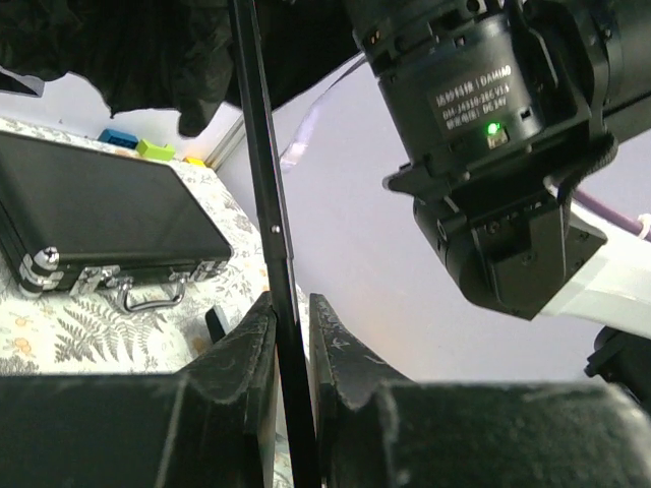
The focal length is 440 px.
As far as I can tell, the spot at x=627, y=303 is 0.261 m from the camera.
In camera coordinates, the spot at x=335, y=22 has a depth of 0.207 m.
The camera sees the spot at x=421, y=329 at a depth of 0.806 m.
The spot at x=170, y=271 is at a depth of 0.561 m.
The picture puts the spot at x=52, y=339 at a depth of 0.416 m.
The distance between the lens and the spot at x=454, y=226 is 0.199 m.
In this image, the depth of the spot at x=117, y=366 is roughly 0.449 m.
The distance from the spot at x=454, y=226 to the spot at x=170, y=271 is 0.448 m.
